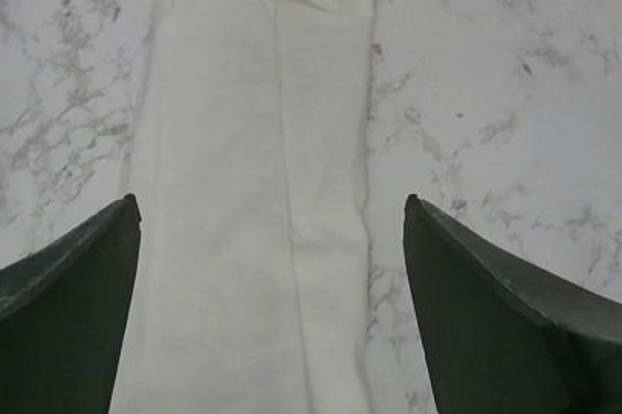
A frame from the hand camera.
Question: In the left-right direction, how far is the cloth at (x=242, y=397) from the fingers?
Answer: Left by 2.1 cm

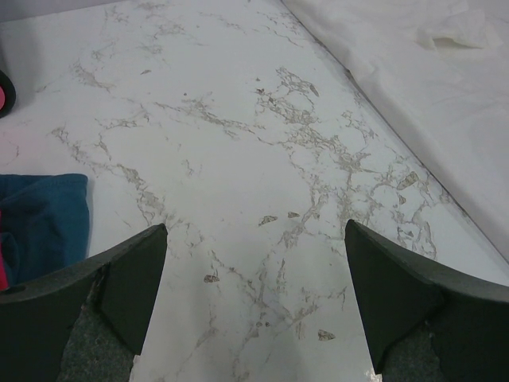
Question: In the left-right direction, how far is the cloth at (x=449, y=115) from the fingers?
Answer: Right by 18.6 cm

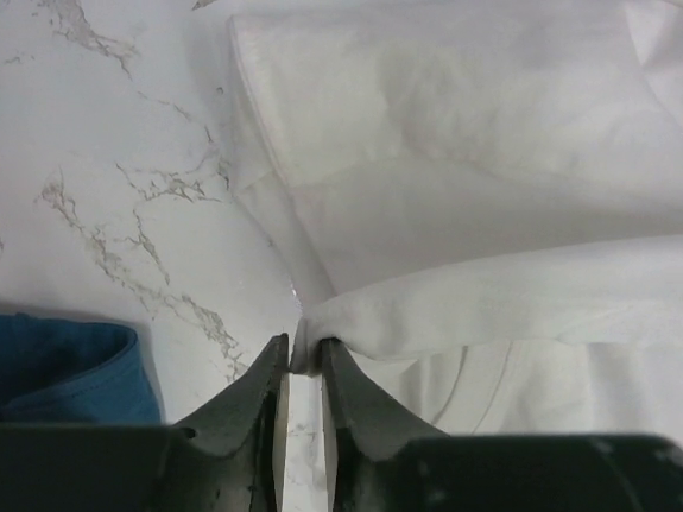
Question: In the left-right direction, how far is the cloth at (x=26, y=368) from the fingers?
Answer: Left by 13.4 cm

